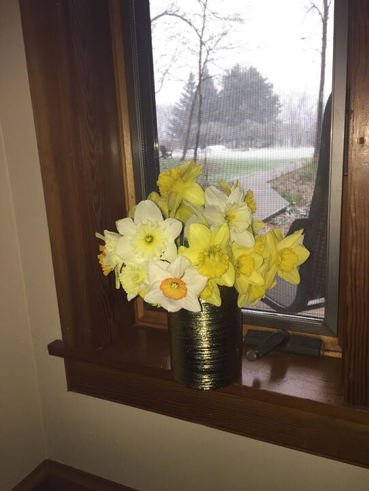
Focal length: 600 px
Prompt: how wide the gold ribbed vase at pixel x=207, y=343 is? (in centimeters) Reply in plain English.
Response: The gold ribbed vase at pixel x=207, y=343 is roughly 10.3cm across.

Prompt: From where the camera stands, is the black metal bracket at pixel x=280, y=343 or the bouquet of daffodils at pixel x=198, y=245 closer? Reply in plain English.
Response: Comparing the black metal bracket at pixel x=280, y=343 with the bouquet of daffodils at pixel x=198, y=245, the nearer to the camera is the bouquet of daffodils.

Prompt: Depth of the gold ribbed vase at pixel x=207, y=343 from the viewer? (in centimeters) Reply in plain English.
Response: From the viewpoint of this photo, the gold ribbed vase at pixel x=207, y=343 is 82.9cm away.

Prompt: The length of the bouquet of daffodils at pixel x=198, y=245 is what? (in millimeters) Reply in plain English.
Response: The estimate for the length of the bouquet of daffodils at pixel x=198, y=245 is 277mm.

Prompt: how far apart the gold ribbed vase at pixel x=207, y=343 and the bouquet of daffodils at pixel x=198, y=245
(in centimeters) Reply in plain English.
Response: As the crow flies, the gold ribbed vase at pixel x=207, y=343 to the bouquet of daffodils at pixel x=198, y=245 is 15.3cm.

